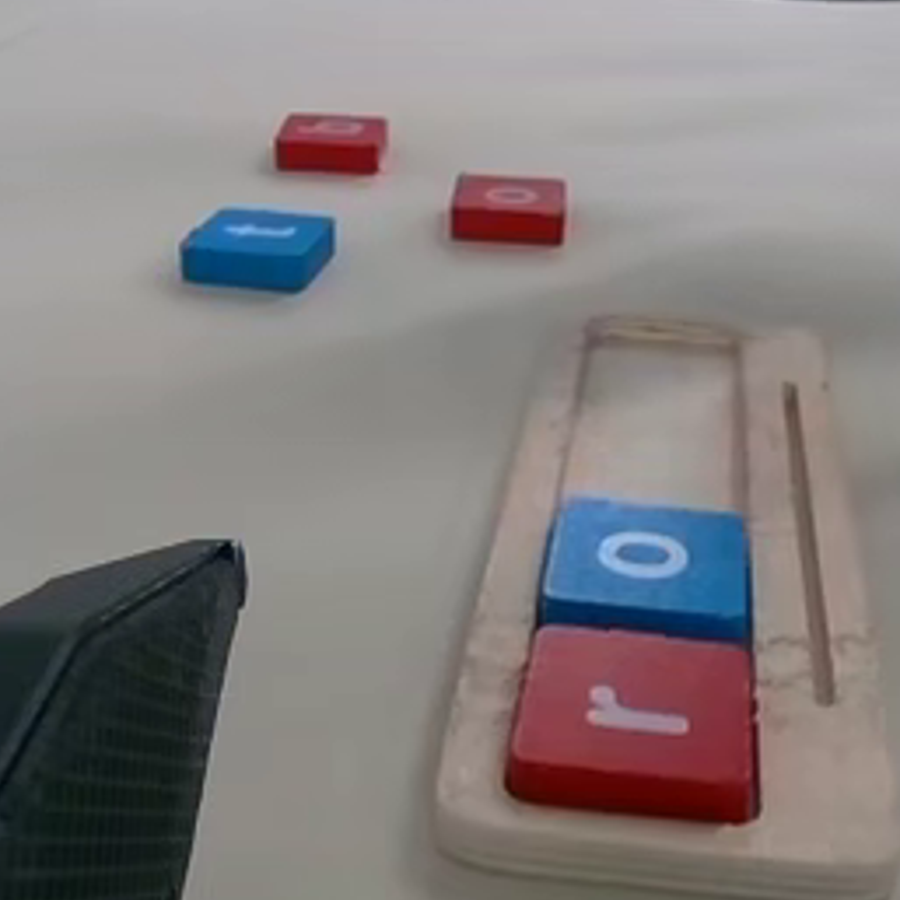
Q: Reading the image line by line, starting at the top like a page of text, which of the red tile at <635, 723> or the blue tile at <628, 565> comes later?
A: the red tile
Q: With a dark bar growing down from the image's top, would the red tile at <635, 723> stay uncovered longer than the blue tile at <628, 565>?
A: yes
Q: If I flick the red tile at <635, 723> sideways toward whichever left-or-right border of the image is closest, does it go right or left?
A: right
